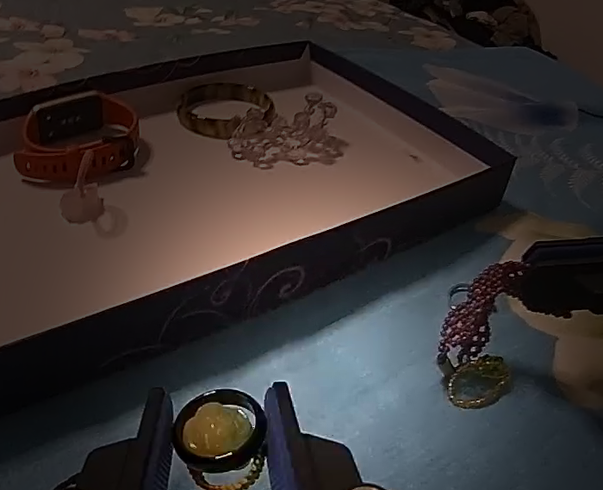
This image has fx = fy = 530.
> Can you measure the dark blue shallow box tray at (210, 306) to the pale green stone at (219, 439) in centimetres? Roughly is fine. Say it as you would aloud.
Seven centimetres.
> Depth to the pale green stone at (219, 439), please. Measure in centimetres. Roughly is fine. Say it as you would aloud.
Twelve centimetres.
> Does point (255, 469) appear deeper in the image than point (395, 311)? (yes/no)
No.
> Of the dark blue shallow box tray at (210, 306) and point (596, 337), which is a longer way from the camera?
Point (596, 337).
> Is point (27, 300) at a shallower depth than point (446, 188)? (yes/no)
Yes.
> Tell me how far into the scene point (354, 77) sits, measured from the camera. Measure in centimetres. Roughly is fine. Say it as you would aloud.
Thirty-five centimetres.
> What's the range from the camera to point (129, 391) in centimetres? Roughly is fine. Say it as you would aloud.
Seventeen centimetres.
